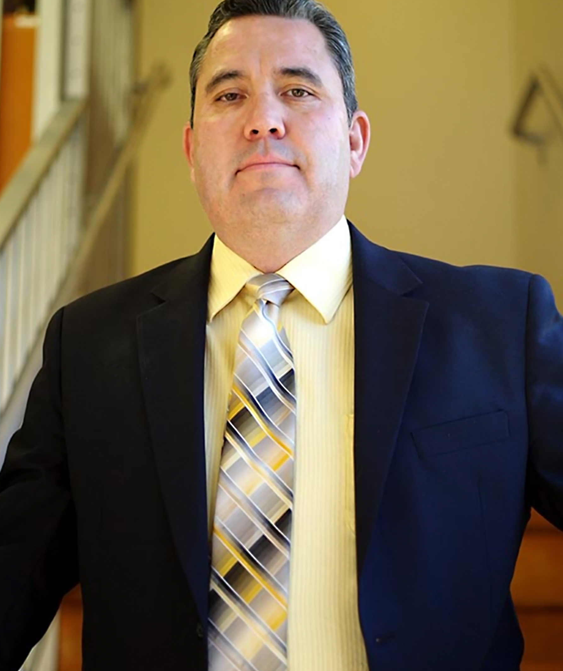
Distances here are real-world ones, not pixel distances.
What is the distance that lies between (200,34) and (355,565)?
312 cm

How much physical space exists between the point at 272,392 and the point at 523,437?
0.30 m

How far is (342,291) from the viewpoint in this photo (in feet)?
4.24

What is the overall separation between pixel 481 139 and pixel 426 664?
9.71 ft

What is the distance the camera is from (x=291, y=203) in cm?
126

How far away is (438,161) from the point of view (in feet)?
12.3

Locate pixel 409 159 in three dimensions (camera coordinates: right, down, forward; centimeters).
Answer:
(49, -68, 376)

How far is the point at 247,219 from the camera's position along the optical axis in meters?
1.27

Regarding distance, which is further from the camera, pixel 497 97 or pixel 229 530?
pixel 497 97

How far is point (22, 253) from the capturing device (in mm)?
2448

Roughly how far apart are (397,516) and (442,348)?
0.22 m

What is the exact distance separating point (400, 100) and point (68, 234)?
1550 millimetres

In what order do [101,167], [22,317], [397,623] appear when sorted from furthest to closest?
[101,167] → [22,317] → [397,623]

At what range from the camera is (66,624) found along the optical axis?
2163 millimetres

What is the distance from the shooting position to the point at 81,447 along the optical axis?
121 centimetres

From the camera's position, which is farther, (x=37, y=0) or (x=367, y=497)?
(x=37, y=0)

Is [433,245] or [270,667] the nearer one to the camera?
[270,667]

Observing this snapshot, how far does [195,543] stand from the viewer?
1.10 m

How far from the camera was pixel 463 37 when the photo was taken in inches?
149

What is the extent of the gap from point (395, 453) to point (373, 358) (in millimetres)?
121

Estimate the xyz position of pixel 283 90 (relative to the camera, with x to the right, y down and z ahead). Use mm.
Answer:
(3, -328, 1309)

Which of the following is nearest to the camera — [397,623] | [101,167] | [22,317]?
[397,623]

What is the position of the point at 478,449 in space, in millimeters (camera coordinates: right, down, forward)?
(230, 133, 1144)
